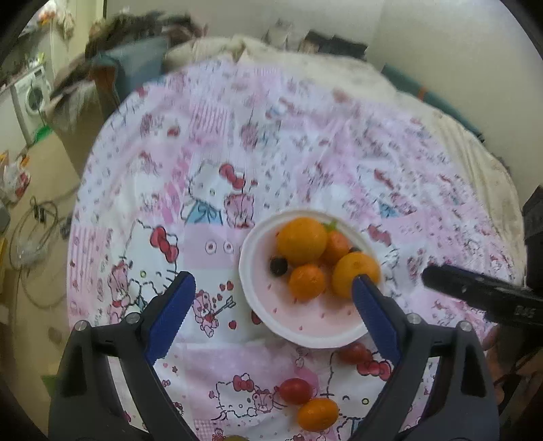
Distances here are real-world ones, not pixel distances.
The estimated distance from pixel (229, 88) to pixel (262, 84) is 10 cm.
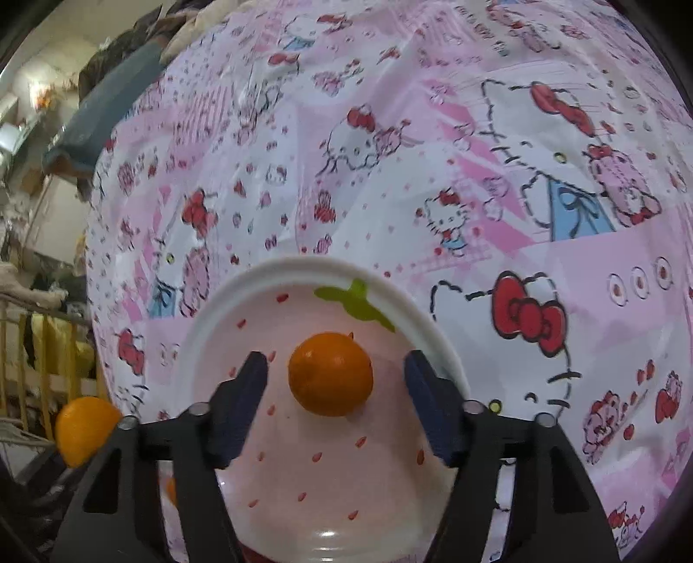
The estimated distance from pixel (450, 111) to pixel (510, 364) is 17 cm.
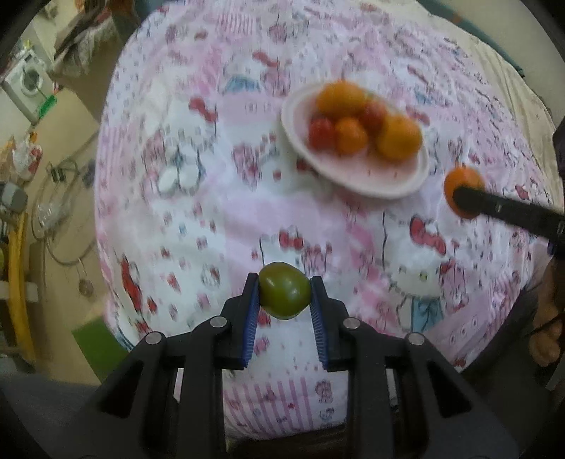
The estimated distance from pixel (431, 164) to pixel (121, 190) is 41 cm.
